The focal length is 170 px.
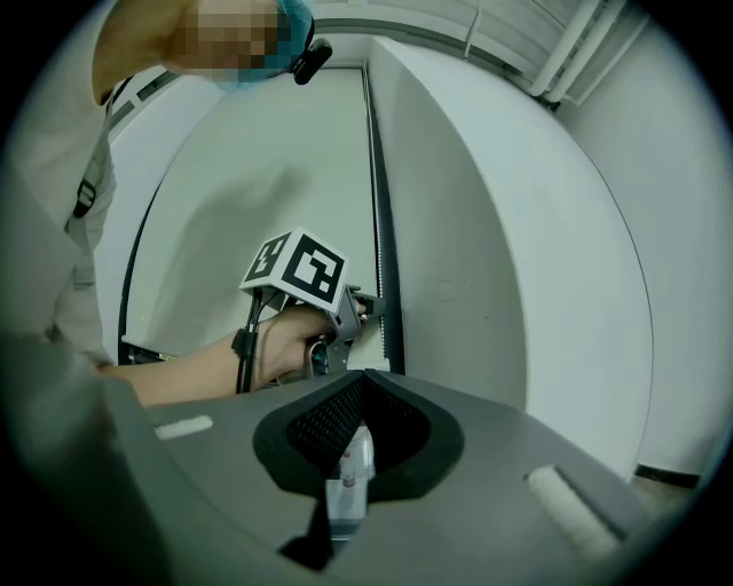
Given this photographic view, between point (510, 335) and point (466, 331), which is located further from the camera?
point (466, 331)

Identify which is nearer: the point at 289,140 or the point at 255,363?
the point at 255,363

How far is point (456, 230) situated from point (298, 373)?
21.0 centimetres

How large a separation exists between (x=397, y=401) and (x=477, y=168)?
0.154 metres

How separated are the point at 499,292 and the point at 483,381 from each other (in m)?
0.066

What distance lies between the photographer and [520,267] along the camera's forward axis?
76 millimetres

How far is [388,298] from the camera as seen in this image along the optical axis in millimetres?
294

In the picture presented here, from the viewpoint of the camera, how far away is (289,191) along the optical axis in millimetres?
308

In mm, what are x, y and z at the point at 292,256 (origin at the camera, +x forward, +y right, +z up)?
(141, -64, 28)

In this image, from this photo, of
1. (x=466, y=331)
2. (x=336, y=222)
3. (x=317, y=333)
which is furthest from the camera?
(x=336, y=222)

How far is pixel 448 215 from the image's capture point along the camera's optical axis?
0.471ft

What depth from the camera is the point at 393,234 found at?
325mm

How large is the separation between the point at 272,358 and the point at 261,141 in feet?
1.775

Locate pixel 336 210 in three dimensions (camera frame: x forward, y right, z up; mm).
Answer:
(306, -58, 151)

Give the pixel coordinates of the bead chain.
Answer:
[376, 206]

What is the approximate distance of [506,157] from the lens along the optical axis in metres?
0.094

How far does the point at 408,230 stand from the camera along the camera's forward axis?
25.5cm

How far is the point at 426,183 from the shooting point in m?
0.180
